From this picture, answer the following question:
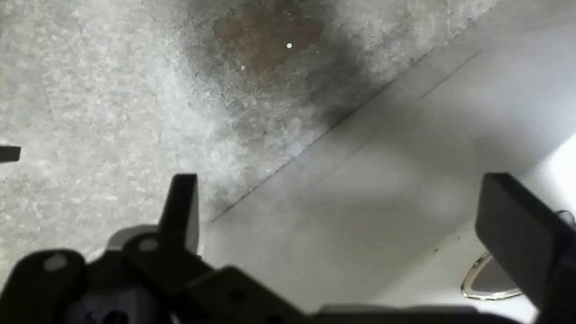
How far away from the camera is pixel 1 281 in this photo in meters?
1.252

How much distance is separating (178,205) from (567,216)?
0.363 meters

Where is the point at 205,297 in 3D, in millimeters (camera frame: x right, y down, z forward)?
(-14, 24, 92)

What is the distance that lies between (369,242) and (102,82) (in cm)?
89.5

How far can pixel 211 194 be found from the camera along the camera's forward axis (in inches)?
50.31

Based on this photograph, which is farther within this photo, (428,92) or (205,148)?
(205,148)

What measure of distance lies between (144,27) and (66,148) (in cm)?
34.8

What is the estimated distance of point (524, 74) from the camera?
2.152 feet

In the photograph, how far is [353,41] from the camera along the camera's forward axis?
4.158 feet

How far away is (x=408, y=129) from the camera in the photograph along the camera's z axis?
813 mm

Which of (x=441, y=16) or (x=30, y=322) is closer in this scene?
(x=30, y=322)

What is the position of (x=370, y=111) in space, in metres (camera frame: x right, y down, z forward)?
(0.177, -0.110, 1.158)

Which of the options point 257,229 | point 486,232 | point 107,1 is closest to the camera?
point 486,232

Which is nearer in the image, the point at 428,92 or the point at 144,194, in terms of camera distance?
the point at 428,92

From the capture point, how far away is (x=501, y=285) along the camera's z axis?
0.391 metres

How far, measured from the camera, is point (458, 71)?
0.913 m

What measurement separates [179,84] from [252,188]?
31.0 cm

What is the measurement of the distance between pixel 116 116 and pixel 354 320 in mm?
1218

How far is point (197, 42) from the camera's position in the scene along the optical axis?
1228 mm

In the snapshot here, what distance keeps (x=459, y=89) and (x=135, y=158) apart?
0.775 meters

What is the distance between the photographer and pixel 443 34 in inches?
50.64

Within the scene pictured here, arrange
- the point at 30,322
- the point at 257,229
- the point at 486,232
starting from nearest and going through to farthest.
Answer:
the point at 30,322, the point at 486,232, the point at 257,229

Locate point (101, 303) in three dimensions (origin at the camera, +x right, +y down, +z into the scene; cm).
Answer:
(-4.0, 3.0, 11.1)
